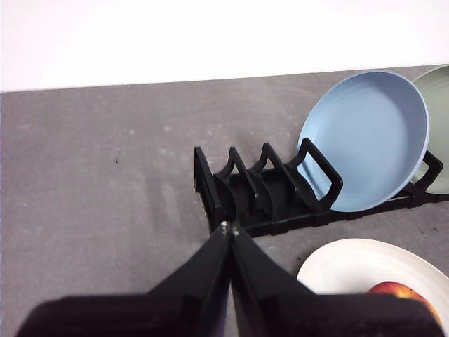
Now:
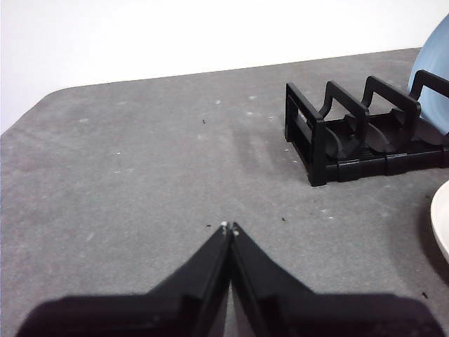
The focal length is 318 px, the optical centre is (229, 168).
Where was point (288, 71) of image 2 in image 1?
[203, 94]
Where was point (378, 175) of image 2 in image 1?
[266, 235]
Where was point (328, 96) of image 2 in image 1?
[231, 159]
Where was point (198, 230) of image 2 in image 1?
hidden
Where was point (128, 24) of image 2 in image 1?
[30, 31]
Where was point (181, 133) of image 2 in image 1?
[92, 177]
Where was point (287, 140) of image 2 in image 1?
[196, 191]
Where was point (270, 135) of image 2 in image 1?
[181, 183]
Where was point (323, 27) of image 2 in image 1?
[237, 50]
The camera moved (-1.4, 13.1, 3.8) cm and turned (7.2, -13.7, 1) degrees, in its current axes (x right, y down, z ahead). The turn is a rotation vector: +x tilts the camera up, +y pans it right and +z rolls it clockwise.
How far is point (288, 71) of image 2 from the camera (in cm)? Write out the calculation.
Same point in image 1: (203, 94)
Lens distortion: small
With the camera's turn undone = (203, 94) rotated by (-7.2, 13.7, -1) degrees = (278, 135)
Shift in y = 135 - 71 = 64 px
Pixels from centre = 135 - 168 = -33 px
Depth = (focal length * move down - pixels from centre * move ahead) / shift = (318 * 13.1 - (-33) * 3.8) / 64 = (4165.8 - (-125.4)) / 64 = 4291.2 / 64 = 67.0 cm
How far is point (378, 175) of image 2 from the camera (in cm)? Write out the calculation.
Same point in image 1: (266, 235)
Lens distortion: small
With the camera's turn undone = (266, 235) rotated by (-7.2, 13.7, -1) degrees = (352, 282)
Shift in y = 282 - 175 = 107 px
Pixels from centre = 282 - 168 = 114 px
Depth = (focal length * move down - pixels from centre * move ahead) / shift = (318 * 13.1 - 114 * 3.8) / 107 = (4165.8 - 433.2) / 107 = 3732.6 / 107 = 34.9 cm
